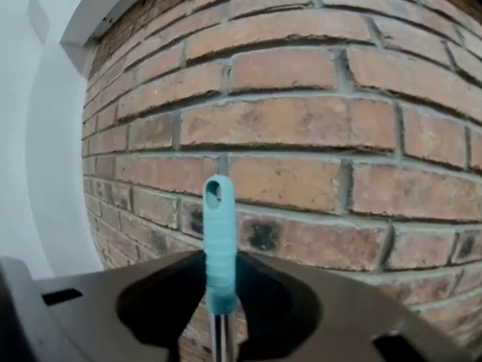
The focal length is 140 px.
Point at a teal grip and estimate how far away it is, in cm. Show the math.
Pixel: (218, 191)
Endpoints: (203, 245), (235, 244)
Span in the image = √((235 - 203)² + (245 - 244)²) = 32 px
Actual span ≈ 2.3 cm
Depth = focal length · actual span / span in the image = 140 · 2.3 / 32 = 10.1 cm
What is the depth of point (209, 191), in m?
0.105
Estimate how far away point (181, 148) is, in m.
0.177
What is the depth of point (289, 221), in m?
0.128
